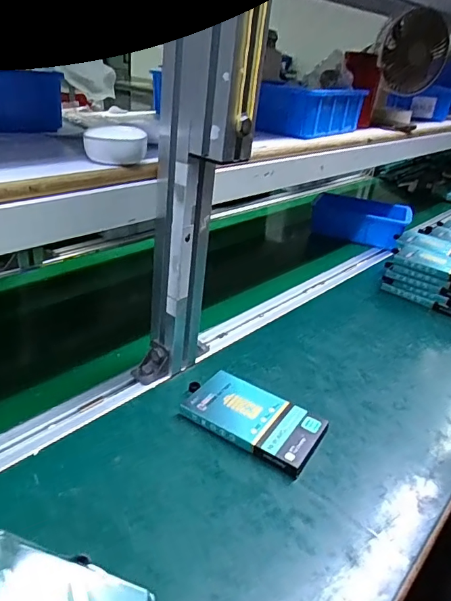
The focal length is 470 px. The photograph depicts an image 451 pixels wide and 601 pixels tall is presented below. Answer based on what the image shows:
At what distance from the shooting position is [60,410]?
488 mm

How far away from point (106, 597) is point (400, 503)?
0.28 metres

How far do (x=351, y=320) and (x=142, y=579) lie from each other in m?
0.48

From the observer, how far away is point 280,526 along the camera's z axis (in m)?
0.39

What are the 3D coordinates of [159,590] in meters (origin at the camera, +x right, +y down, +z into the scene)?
(-0.047, 0.205, 0.328)

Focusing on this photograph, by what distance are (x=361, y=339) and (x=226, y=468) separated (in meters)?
0.32

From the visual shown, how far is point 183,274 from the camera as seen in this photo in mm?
485

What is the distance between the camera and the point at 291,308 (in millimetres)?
734

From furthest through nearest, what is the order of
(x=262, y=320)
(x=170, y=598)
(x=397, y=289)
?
1. (x=397, y=289)
2. (x=262, y=320)
3. (x=170, y=598)

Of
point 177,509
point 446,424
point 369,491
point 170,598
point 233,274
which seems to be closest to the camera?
point 170,598

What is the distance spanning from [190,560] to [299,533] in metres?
0.09

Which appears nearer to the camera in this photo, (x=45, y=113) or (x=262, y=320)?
(x=45, y=113)

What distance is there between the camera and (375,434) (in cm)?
49.9

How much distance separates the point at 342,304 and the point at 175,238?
1.236 ft

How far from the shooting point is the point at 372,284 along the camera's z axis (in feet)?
2.68

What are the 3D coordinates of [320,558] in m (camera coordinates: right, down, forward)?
(0.075, 0.203, 0.368)

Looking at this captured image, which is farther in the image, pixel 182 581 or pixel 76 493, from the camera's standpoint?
pixel 76 493

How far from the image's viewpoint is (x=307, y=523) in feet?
1.29

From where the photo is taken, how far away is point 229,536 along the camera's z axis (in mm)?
373

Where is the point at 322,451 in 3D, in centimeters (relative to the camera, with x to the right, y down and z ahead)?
(9.7, 15.1, 47.0)

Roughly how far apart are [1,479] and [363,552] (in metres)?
0.30

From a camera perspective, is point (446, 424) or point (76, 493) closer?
point (76, 493)

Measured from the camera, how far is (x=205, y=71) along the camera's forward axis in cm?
38.3
